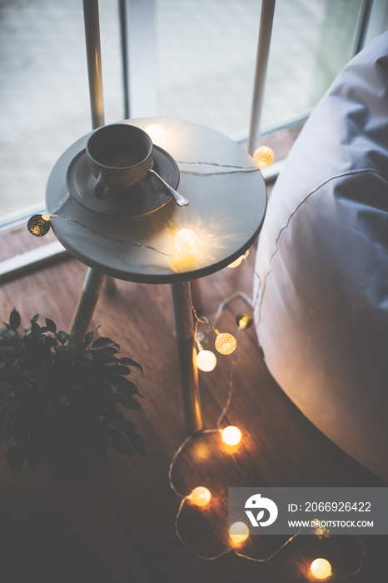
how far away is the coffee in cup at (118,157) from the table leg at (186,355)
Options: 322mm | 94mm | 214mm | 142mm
322mm
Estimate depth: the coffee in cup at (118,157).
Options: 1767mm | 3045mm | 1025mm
1025mm
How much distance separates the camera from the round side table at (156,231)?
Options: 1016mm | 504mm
1016mm
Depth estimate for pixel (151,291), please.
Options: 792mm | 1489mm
1489mm
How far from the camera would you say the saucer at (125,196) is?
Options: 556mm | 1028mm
1028mm
